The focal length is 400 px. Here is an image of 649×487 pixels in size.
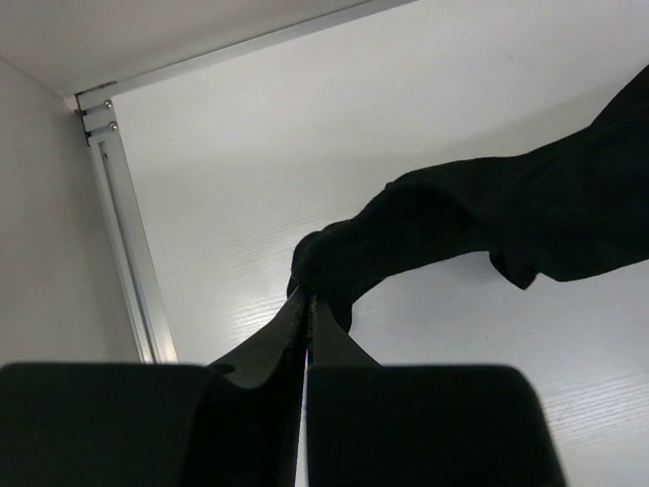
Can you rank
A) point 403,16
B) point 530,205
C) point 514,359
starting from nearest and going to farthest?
1. point 530,205
2. point 514,359
3. point 403,16

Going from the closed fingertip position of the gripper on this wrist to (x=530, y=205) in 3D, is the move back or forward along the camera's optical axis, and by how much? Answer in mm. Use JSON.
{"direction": "forward", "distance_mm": 203}

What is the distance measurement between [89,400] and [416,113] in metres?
0.49

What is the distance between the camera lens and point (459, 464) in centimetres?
2.9

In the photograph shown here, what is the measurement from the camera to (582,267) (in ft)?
1.22

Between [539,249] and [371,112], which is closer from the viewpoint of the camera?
[539,249]

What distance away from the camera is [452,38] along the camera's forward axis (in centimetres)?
47.9

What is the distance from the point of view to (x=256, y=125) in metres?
0.47

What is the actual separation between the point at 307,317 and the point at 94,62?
0.49 m

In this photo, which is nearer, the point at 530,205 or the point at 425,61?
the point at 530,205

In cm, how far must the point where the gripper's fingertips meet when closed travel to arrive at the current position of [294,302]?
2.4

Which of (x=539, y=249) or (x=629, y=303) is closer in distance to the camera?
(x=539, y=249)

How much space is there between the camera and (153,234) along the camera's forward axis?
1.527 ft

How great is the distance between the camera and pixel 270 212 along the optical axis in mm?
463

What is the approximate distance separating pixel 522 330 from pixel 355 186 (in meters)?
0.25

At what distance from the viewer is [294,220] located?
461 millimetres

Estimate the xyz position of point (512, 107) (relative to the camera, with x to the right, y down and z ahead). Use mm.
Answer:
(222, -165, 467)

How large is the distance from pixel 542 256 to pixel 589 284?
12.3 centimetres

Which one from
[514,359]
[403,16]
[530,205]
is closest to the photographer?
[530,205]

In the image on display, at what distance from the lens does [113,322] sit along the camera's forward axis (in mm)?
451

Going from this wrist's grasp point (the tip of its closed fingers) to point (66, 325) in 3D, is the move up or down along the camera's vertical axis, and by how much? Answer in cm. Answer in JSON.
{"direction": "down", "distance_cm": 5.9}

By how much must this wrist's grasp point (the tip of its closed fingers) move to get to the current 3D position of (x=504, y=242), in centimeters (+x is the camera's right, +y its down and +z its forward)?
(16.7, -2.0, 20.5)

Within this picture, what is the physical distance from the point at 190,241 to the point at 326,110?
223mm

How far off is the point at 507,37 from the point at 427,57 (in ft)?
0.33

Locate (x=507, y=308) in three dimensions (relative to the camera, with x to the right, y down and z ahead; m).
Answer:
(0.203, 0.068, 0.440)

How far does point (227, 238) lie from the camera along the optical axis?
1.514ft

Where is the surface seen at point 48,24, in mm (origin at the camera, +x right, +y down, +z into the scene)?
(-272, -219, 388)
